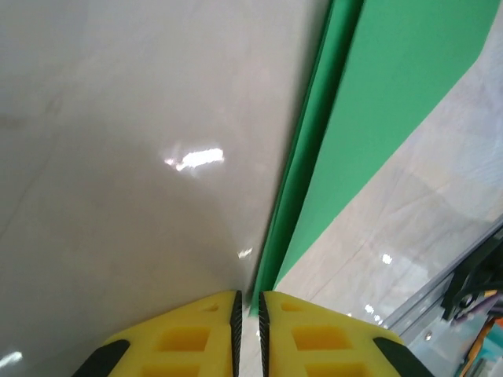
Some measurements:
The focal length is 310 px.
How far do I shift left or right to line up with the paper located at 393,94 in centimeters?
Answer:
4.7 centimetres to the right
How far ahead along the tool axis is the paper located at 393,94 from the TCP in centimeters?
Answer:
3.5 centimetres
